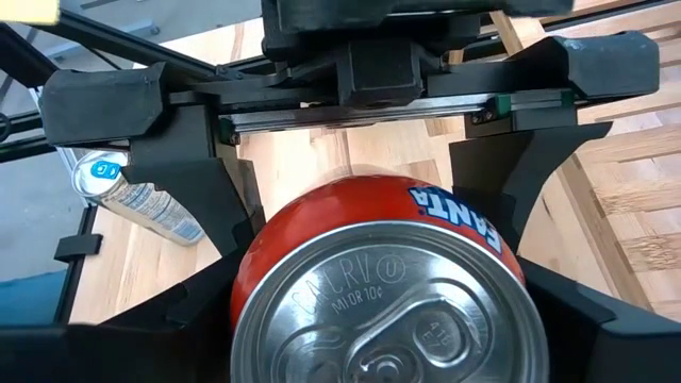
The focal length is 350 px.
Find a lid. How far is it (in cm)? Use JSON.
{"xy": [388, 304], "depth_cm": 6.4}
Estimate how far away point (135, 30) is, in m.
2.027
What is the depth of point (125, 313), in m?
0.063
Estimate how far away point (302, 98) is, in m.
0.108
